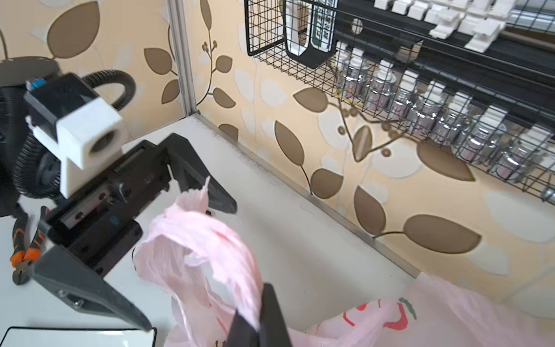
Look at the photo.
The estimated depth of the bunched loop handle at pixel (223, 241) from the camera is 10 centimetres.
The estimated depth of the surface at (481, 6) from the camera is 19 centimetres.
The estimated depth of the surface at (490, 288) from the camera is 47 centimetres.
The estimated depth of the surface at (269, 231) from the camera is 56 centimetres.
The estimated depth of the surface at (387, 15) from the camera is 23 centimetres.
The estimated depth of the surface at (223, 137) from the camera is 77 centimetres.
